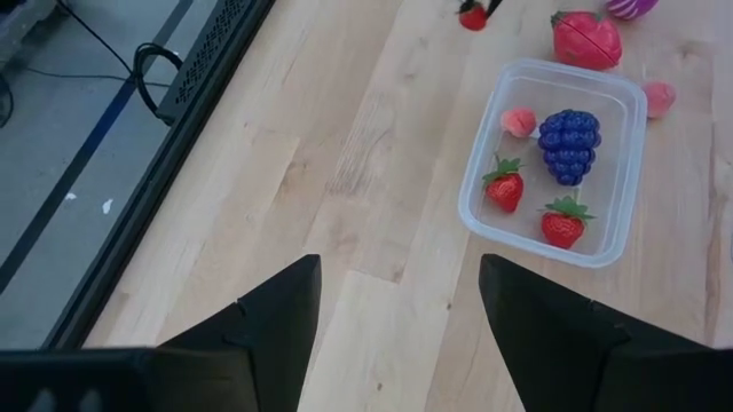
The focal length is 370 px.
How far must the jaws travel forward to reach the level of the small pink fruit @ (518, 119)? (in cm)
about 25.2 cm
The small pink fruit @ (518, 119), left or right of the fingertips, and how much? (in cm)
12.6 cm to the right
